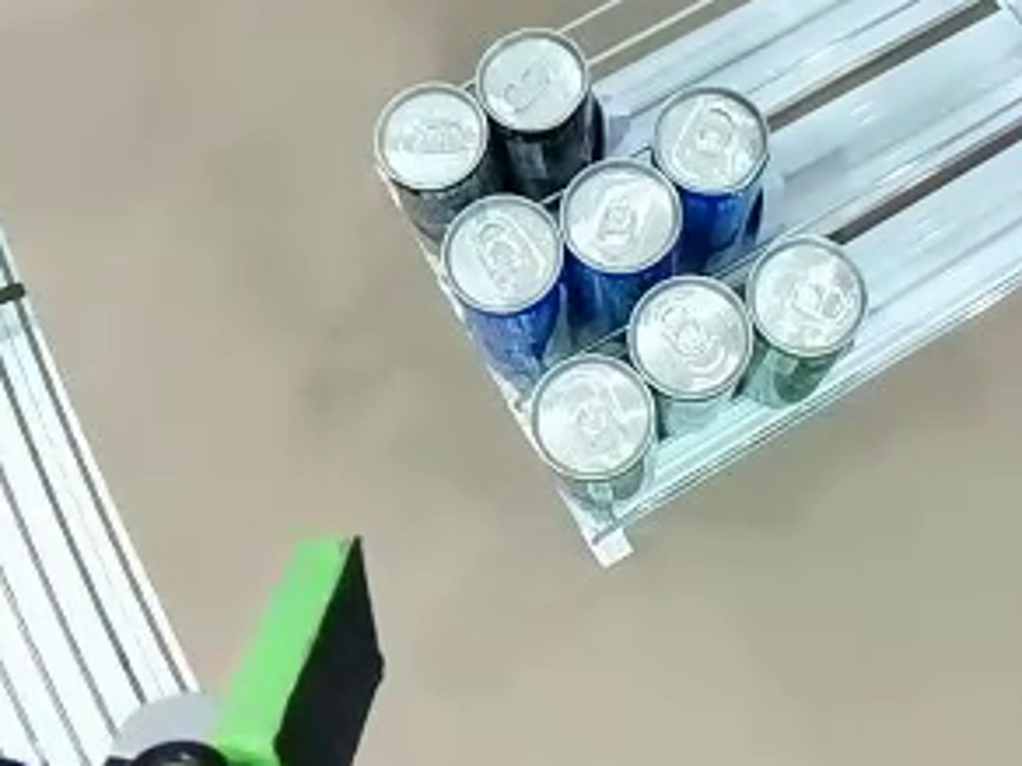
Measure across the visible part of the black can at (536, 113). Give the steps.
True size: about 4.4 cm
Edges: (499, 128), (590, 92)
Apparent size = sqrt((590 - 499)^2 + (128 - 92)^2) = 98 px
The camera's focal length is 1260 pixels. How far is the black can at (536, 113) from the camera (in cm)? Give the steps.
Depth = focal length * true size / apparent size = 1260 * 4.4 / 98 = 56.6 cm
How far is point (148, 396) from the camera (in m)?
0.643
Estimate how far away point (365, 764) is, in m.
0.588
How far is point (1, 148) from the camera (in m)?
0.683
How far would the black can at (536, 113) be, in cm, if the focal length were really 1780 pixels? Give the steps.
Depth = focal length * true size / apparent size = 1780 * 4.4 / 98 = 79.9 cm
